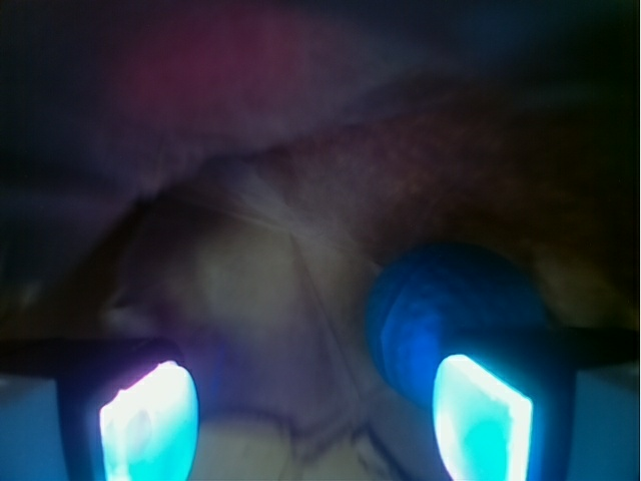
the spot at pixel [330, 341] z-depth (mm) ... 100
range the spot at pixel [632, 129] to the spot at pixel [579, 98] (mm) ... 25
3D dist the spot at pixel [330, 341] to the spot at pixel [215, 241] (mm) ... 47
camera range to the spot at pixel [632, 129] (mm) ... 110
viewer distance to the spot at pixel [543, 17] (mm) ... 117
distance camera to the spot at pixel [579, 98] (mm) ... 112
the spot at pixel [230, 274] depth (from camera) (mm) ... 103
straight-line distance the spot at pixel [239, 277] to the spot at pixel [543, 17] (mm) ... 153
